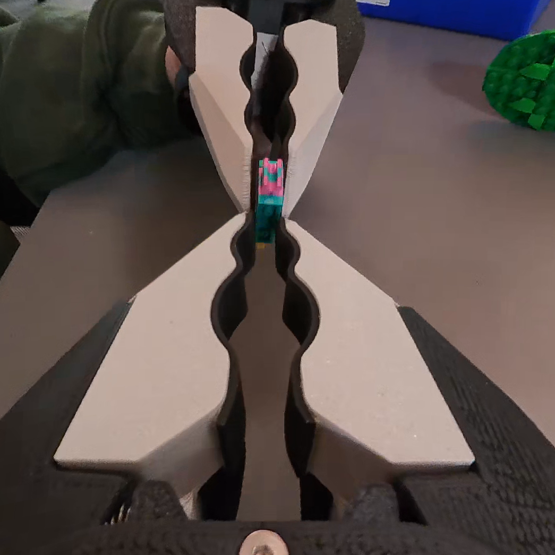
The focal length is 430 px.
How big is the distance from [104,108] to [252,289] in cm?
17.3

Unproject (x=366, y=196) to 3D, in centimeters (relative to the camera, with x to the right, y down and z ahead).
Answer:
(5.4, -5.2, 26.2)

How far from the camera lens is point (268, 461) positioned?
18.4 cm

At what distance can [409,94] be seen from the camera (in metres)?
0.314

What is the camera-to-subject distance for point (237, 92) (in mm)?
166

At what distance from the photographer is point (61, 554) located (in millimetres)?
51

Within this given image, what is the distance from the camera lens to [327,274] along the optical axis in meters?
0.106

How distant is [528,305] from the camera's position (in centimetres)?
21.0

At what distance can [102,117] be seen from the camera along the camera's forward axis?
0.949 ft

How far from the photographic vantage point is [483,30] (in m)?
0.339

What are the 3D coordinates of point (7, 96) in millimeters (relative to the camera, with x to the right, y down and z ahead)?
(-186, -126, 285)

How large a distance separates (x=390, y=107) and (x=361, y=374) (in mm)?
278

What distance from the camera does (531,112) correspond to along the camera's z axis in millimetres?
264

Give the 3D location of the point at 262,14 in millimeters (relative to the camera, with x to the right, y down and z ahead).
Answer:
(-7, -126, 197)
